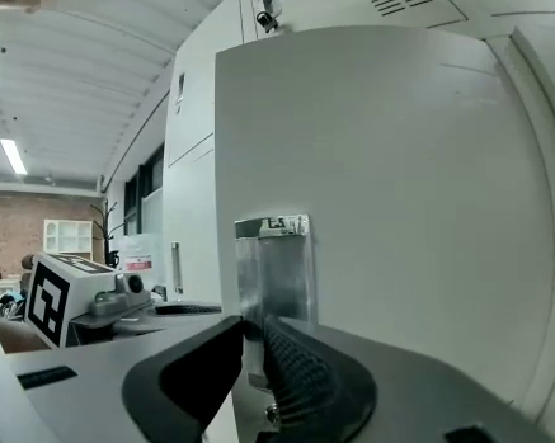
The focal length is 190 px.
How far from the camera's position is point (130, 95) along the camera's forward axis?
149.5 cm

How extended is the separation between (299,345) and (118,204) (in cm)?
400.8

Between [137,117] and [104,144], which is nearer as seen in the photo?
[137,117]

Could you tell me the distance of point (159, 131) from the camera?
1.898 m

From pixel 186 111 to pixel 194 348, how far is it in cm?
45.5

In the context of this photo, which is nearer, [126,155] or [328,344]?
[328,344]

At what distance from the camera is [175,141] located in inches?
14.91

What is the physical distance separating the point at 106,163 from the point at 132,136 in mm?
1414

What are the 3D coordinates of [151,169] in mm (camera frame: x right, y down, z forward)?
(-1922, -817, 2543)

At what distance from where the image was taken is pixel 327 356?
6.5 cm

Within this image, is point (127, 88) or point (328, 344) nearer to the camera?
point (328, 344)

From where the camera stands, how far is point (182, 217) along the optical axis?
34.3 cm

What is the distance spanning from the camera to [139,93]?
1.508 metres

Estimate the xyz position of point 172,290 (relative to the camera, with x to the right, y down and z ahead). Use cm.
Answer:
(-22.3, 14.9, 36.1)

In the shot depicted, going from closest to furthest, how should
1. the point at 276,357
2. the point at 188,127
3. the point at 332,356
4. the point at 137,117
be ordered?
the point at 332,356
the point at 276,357
the point at 188,127
the point at 137,117

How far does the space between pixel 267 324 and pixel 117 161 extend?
11.821 ft

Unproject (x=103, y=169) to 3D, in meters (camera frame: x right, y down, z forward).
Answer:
(-3.353, -1.039, 2.806)

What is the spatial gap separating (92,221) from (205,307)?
459.1 cm

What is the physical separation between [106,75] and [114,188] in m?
2.332

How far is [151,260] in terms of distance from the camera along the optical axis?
1.279m

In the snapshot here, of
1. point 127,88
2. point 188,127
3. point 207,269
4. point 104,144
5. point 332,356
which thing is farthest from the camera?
point 104,144

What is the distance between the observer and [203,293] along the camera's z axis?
11.67 inches

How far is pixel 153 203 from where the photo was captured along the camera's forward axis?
2224 millimetres
